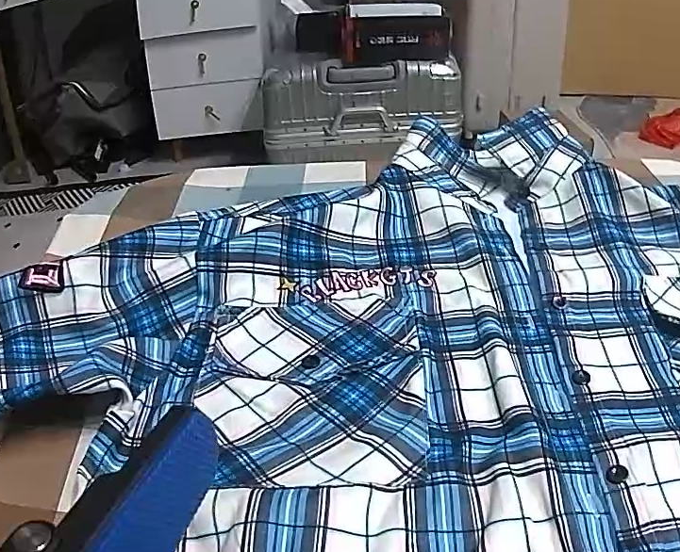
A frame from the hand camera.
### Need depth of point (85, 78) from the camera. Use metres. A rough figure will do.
1.54 m.

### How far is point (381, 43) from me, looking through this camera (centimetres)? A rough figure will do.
119 cm.

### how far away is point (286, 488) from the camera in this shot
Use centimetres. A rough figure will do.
27 cm.

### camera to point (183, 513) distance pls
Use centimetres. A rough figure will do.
10 cm.

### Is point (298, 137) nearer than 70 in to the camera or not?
Yes.

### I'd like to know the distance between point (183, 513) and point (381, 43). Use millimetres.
1223 mm.

